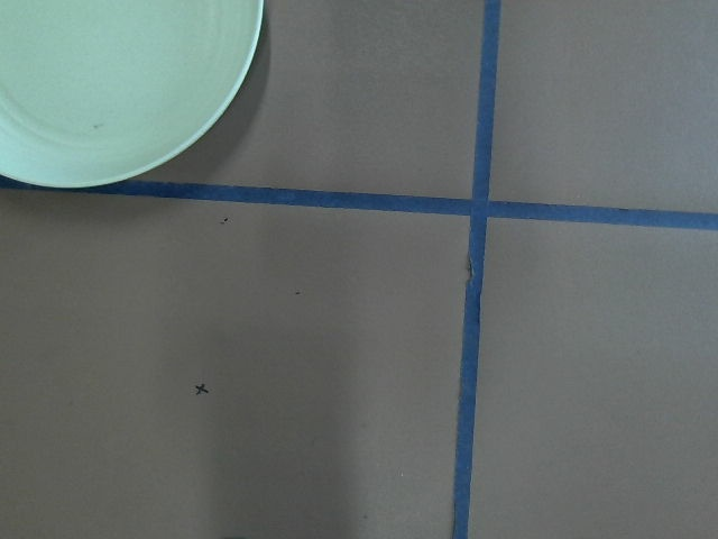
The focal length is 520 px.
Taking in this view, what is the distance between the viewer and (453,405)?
321 mm

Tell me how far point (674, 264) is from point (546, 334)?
0.291 feet

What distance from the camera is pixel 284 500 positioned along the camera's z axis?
0.324 m

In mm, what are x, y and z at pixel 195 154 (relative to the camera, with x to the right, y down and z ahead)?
(-105, -72, 329)

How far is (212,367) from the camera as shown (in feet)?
1.073

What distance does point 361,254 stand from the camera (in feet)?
1.064

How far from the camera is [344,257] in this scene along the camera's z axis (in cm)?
32.5

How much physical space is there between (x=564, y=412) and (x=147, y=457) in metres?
0.262

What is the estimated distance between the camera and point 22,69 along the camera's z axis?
12.90 inches

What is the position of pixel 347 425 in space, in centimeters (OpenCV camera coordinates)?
(-0.8, 9.8, 32.3)

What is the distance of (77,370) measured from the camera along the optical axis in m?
0.330

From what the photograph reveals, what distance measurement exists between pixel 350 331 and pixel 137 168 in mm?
158

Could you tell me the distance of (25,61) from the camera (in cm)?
32.8

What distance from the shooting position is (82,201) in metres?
0.332

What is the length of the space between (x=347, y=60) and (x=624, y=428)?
0.285 meters

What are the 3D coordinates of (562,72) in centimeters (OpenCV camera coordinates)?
(12.5, -12.1, 32.1)

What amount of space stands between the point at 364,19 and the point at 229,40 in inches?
3.34

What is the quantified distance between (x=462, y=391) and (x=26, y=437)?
27.9cm
